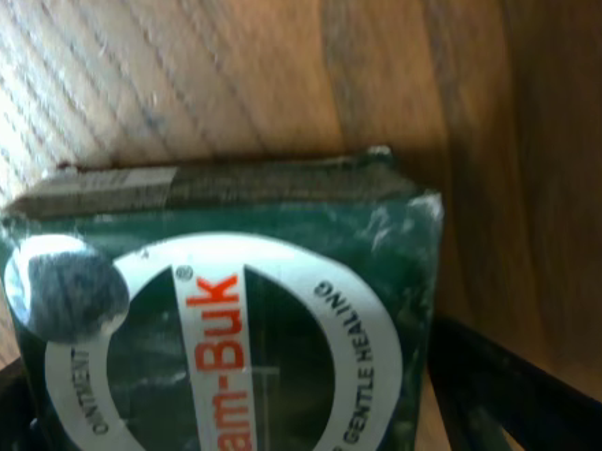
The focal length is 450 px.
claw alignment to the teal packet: left: 2mm, up: 35mm
